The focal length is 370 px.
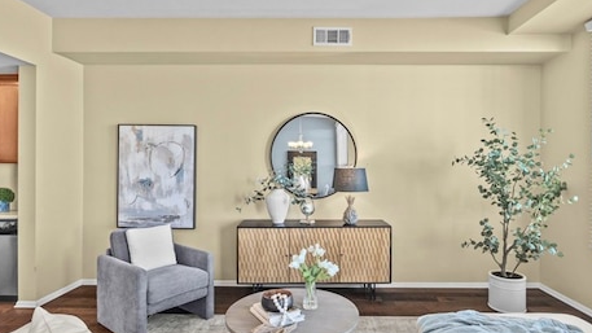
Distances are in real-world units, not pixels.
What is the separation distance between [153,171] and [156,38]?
1405 mm

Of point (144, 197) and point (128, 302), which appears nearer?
point (128, 302)

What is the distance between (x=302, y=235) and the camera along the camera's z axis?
367cm

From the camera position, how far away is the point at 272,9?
344 cm

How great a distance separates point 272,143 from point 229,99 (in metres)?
0.69

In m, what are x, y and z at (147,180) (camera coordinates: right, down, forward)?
(-1.63, 0.16, 4.14)

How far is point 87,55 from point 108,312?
8.27ft

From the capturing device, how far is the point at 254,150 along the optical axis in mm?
4138

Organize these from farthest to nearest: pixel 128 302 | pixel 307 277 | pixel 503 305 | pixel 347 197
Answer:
pixel 347 197 → pixel 503 305 → pixel 128 302 → pixel 307 277

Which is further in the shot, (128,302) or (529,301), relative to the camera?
(529,301)

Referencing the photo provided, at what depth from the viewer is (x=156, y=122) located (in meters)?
4.17

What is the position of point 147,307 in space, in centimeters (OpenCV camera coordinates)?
(-111, 106, 281)

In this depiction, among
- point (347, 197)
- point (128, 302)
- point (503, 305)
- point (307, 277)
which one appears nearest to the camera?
point (307, 277)

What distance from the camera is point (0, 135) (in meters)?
4.04

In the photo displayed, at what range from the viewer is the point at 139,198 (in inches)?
163

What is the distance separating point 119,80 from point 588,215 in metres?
4.95

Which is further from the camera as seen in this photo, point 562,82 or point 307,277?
point 562,82

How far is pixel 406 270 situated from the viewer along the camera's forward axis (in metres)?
4.03

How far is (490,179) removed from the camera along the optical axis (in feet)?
10.9

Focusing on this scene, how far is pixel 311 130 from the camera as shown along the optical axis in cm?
407

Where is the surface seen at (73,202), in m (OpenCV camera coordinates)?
(-2.39, 0.39, 4.09)

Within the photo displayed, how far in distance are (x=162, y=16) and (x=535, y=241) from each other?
13.4 ft

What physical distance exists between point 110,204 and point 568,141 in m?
4.85
